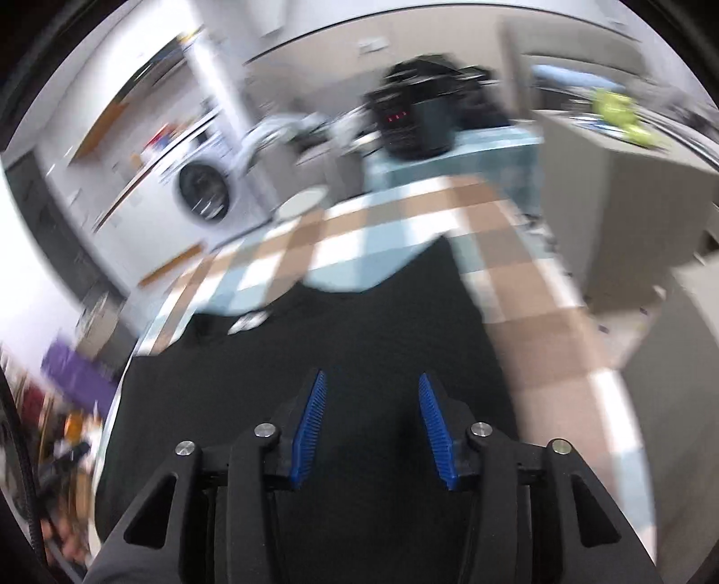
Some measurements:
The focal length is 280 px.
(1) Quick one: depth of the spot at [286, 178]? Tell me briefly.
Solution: Depth: 1287 millimeters.
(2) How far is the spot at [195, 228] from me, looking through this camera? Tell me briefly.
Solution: 1577 millimeters or so.
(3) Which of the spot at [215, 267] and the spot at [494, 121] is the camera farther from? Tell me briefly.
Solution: The spot at [494, 121], it's more distant.
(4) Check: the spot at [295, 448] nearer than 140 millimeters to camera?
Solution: Yes
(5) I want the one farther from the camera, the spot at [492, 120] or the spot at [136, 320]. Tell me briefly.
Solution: The spot at [136, 320] lies farther out.
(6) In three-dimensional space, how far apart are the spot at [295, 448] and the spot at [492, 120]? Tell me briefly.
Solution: ~1145 millimeters
